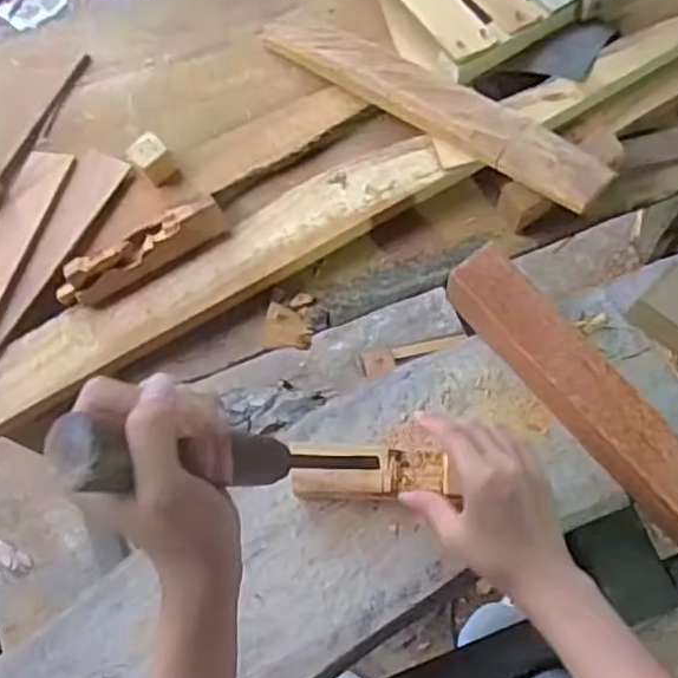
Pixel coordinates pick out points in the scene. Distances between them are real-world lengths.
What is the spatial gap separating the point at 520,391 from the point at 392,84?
0.304m

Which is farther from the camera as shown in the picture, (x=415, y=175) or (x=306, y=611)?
(x=415, y=175)

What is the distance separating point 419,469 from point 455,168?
11.05 inches

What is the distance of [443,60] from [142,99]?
29.2 centimetres

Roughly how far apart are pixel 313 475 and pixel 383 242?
260 mm

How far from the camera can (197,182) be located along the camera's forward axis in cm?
70.5

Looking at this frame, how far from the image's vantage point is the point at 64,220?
0.684 metres

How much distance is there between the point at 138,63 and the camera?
76.4 centimetres

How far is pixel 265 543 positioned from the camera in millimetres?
515

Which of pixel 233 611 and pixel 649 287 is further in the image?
pixel 649 287

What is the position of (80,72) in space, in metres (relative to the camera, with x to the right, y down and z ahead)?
(-0.251, -0.257, 0.766)

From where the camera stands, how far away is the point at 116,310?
2.095ft

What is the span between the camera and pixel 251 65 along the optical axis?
75.2 cm

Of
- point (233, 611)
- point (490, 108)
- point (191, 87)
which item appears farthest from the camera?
point (191, 87)

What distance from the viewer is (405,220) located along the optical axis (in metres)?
0.686

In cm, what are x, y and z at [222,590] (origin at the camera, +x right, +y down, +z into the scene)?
(-5.2, 11.4, 32.1)

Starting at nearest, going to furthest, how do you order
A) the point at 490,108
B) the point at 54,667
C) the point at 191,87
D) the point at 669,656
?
the point at 54,667 < the point at 490,108 < the point at 191,87 < the point at 669,656

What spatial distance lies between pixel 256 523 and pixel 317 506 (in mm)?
45

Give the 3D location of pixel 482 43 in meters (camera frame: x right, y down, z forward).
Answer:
(0.127, -0.256, 0.667)

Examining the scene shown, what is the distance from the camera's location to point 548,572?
0.404 m

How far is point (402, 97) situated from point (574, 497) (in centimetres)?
37.4

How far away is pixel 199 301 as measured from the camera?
636 mm

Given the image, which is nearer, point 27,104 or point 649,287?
point 649,287
